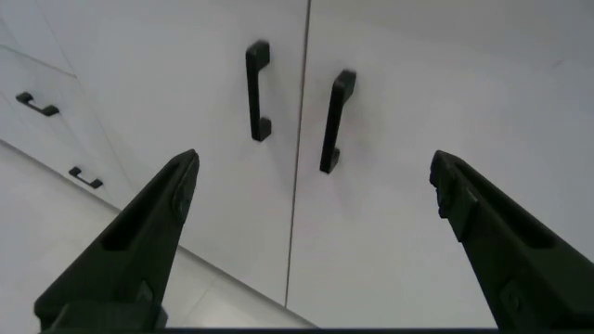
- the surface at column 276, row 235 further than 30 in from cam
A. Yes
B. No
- B
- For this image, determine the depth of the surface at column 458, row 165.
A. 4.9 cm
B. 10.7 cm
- B
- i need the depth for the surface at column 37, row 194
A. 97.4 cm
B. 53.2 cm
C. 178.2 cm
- A
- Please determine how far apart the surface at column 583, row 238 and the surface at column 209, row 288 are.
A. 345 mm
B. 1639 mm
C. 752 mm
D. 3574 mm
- C
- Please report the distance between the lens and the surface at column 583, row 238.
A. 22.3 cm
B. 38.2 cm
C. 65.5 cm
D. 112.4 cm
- A
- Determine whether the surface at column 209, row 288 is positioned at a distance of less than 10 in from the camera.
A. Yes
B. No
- B
